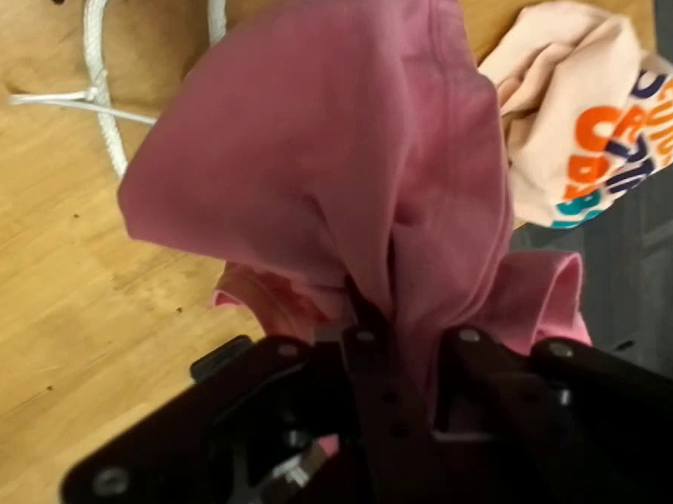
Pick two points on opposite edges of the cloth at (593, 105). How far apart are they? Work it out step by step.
Actual size ≈ 20.7 cm
Endpoints: (568, 1), (616, 198)
Size in the image = √((616 − 568)² + (198 − 1)²) = 203 px
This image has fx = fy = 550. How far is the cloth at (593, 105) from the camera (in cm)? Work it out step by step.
Depth = focal length × actual size / size in the image = 550 × 20.7 / 203 = 56.1 cm
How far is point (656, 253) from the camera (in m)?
2.307
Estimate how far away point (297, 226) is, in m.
0.162
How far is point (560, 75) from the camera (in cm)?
52.5
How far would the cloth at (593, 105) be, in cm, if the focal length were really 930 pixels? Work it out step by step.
Depth = focal length × actual size / size in the image = 930 × 20.7 / 203 = 94.8 cm
